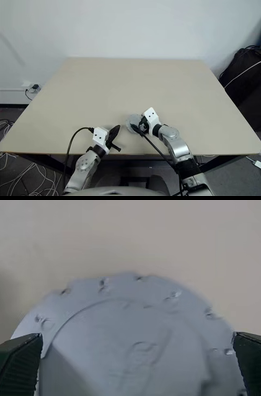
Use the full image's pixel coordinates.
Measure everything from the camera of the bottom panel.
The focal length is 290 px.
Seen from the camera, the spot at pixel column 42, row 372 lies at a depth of ten centimetres.
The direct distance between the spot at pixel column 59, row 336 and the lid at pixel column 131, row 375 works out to three centimetres.
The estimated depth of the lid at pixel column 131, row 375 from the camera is nine centimetres.
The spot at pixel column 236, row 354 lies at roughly ten centimetres from the camera.
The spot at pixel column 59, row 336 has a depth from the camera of ten centimetres.
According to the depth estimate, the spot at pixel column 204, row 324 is ten centimetres from the camera.
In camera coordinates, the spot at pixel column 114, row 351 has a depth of ten centimetres.
